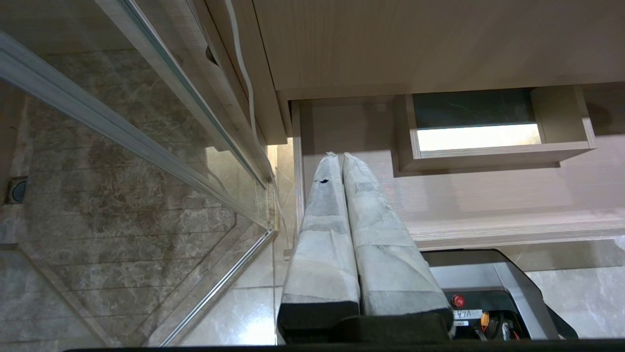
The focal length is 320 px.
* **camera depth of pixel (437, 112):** 87.7 cm
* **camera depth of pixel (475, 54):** 52.6 cm
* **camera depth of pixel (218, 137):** 53.7 cm
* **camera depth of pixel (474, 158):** 72.2 cm
